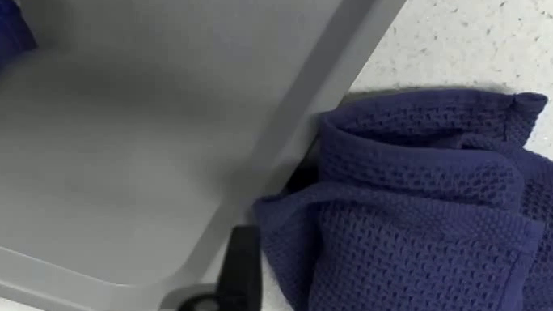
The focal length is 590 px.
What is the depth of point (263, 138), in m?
0.295
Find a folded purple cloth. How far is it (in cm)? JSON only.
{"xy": [425, 249], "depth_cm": 26.9}
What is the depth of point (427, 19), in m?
0.273
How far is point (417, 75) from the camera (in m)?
0.288
